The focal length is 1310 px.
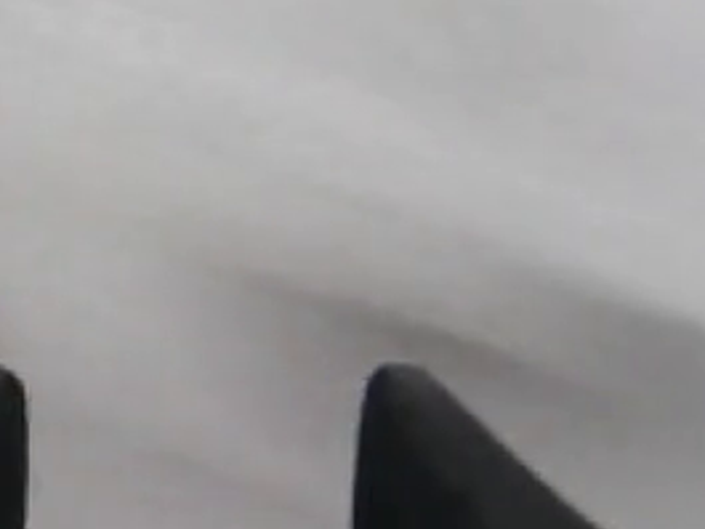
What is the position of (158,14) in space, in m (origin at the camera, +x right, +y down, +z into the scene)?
(-0.026, -0.034, 0.175)

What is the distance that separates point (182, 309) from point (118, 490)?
31mm

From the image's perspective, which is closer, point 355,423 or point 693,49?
point 693,49

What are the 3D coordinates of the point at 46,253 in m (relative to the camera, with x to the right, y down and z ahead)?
(-0.044, -0.001, 0.187)

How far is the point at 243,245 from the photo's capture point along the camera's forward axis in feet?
0.603

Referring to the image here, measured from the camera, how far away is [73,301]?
18.9 cm

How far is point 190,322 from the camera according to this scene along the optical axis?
0.188 m

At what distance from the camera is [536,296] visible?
0.596ft

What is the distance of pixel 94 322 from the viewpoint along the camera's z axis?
0.622 feet

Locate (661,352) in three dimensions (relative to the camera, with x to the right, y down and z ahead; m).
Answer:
(0.040, 0.011, 0.182)

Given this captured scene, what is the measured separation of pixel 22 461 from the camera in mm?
114

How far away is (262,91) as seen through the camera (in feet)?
0.579

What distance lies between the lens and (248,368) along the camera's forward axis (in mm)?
189

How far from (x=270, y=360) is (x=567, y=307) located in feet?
0.135

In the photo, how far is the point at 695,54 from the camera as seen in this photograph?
170 mm

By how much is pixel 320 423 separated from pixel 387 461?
82 mm

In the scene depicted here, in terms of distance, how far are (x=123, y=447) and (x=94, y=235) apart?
0.033m

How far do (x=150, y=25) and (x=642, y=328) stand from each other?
0.076 meters

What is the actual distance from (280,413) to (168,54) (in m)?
0.054
